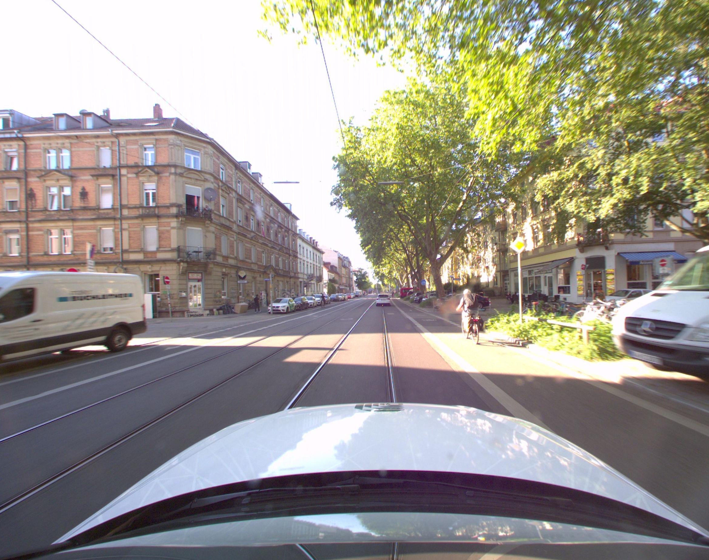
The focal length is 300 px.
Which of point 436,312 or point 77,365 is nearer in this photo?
point 77,365

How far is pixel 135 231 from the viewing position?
84.8 ft

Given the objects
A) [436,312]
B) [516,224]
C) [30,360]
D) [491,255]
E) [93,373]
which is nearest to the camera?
[93,373]

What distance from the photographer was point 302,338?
34.7 ft

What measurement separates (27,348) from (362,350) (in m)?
8.11

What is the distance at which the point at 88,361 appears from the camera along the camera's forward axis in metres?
8.64

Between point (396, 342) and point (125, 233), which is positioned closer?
point (396, 342)

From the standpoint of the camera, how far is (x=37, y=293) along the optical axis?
7.92 metres

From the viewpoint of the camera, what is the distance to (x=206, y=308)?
26586 mm

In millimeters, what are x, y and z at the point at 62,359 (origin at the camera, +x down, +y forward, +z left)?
(2301, 9210, 8493)

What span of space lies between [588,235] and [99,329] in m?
30.6

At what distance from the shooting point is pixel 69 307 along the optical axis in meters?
8.66

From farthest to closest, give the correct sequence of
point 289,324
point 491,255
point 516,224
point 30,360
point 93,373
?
point 491,255, point 516,224, point 289,324, point 30,360, point 93,373

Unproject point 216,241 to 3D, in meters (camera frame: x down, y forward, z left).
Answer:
(-3.44, 28.01, 12.46)

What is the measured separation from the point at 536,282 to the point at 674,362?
1499 inches

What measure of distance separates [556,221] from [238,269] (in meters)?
28.7

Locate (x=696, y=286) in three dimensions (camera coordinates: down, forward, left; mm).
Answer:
(93, 4241, -5352)

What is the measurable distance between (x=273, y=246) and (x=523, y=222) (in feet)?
107

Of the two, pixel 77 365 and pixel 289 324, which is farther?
pixel 289 324

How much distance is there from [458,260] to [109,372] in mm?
63250

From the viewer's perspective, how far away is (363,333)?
1113 cm

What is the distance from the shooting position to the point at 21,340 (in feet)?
24.7

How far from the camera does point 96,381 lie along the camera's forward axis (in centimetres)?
624
